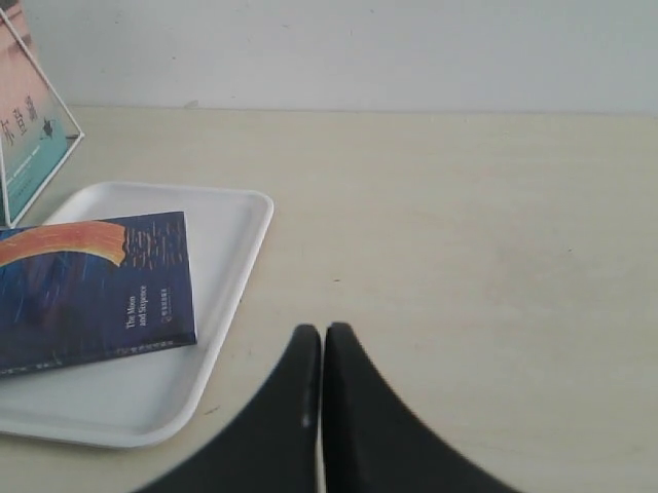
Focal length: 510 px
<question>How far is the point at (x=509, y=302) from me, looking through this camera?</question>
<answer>Approx. 37.6 cm</answer>
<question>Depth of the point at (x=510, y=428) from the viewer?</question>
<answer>Approx. 29.4 cm</answer>
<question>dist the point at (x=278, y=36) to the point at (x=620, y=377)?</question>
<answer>Approx. 50.0 cm</answer>
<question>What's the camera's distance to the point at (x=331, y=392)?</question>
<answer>Approx. 9.4 cm</answer>
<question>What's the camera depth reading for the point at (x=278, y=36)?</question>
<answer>Approx. 61.4 cm</answer>
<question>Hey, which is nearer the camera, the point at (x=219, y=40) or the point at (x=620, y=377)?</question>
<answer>The point at (x=620, y=377)</answer>
